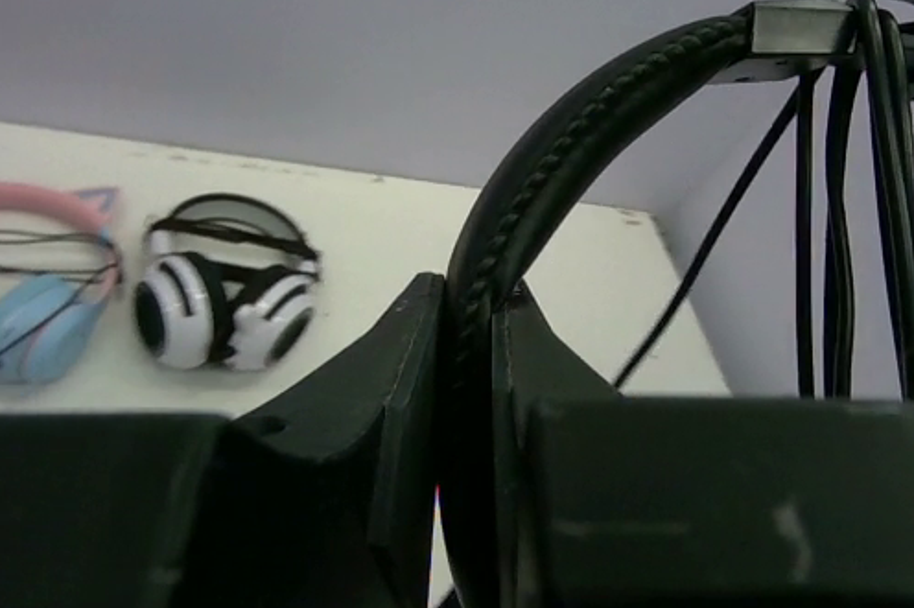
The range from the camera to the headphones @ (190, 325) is 0.578 m.
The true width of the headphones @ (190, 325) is 0.142 m.
